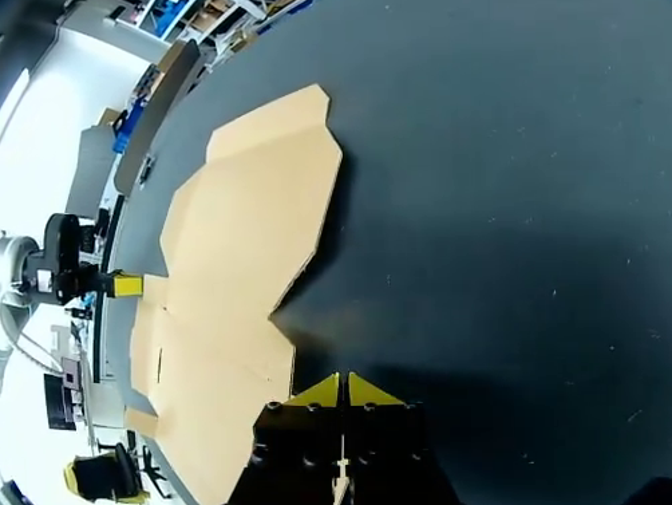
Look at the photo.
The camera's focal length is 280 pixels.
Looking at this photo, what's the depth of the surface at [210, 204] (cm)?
26.1 centimeters
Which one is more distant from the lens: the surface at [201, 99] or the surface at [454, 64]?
the surface at [201, 99]
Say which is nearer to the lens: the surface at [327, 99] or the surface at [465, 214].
the surface at [465, 214]
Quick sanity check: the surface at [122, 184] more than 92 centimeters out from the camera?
yes
